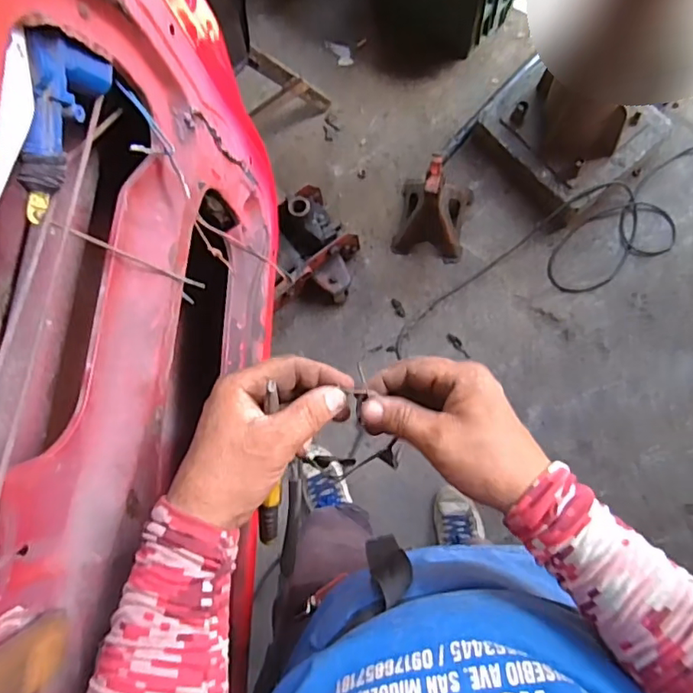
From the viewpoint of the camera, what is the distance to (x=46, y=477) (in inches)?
13.29

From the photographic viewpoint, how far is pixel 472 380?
0.339 metres

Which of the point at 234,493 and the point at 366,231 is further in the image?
the point at 366,231

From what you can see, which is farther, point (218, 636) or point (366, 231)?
point (366, 231)

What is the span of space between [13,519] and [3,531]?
0.011 metres

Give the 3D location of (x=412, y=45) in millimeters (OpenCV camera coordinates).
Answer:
(191, -854, 1523)

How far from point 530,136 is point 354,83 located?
1.800 ft

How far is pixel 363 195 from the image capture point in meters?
1.491

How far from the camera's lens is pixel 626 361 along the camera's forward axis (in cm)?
130.0

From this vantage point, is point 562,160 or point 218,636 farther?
point 562,160

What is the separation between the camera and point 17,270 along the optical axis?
43.1 cm

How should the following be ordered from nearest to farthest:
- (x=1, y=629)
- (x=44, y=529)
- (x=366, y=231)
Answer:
(x=1, y=629) < (x=44, y=529) < (x=366, y=231)

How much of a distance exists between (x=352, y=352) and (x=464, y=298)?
32.6 cm

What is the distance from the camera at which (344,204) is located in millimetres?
1503

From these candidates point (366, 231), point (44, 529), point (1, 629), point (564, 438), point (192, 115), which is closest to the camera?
point (1, 629)

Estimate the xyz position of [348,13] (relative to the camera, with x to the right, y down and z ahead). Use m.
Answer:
(0.012, -0.990, 1.606)

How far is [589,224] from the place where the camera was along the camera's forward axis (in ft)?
4.576

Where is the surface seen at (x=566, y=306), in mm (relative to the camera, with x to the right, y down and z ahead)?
(570, -102, 1356)

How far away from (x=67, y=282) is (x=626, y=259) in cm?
134.4

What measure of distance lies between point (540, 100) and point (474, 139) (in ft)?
0.636

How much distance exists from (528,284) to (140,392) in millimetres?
1171

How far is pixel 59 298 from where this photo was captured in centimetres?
43.4

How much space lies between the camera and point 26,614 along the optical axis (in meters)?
0.312
